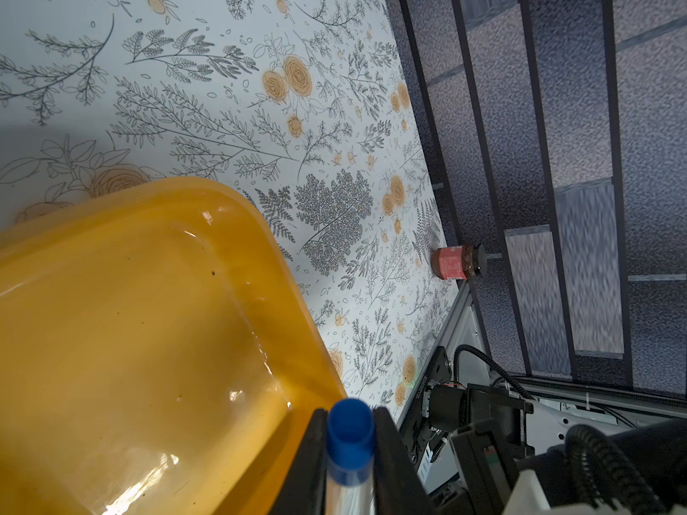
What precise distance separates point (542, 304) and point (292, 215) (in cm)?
59.1

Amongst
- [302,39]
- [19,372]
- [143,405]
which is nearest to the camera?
[19,372]

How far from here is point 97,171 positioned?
0.181m

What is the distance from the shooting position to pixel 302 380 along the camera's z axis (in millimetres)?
253

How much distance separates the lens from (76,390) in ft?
0.538

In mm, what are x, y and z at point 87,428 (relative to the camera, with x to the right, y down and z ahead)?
(-145, 91, 166)

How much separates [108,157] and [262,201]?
0.113m

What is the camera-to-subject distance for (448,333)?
571 millimetres

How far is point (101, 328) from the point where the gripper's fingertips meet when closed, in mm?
166

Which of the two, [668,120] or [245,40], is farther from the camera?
[668,120]

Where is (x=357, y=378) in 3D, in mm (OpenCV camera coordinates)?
(17, 138, 354)

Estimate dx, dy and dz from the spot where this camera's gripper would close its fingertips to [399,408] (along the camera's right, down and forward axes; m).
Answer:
(0.081, 0.158, 0.329)

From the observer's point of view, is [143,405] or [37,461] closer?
[37,461]

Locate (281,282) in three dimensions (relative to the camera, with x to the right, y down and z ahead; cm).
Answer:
(-4.3, 1.7, 20.6)

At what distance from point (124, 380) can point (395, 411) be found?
1.119 ft

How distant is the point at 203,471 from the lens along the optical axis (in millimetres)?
212

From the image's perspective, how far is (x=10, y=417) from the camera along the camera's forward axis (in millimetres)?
144

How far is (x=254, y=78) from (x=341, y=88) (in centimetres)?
13.9

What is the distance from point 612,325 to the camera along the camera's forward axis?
1.837ft

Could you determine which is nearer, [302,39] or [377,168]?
[302,39]

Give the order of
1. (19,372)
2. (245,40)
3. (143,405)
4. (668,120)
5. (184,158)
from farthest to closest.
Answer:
(668,120)
(245,40)
(184,158)
(143,405)
(19,372)

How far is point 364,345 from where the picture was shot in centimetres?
37.0

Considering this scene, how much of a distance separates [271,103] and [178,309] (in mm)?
199

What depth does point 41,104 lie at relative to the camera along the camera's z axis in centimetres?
16.4

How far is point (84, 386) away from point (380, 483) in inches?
7.26

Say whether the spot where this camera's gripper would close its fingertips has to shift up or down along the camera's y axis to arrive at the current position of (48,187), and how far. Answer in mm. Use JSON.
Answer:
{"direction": "up", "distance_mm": 87}

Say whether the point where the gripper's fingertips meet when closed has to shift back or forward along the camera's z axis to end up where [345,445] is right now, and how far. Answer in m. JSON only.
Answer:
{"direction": "back", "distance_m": 0.019}
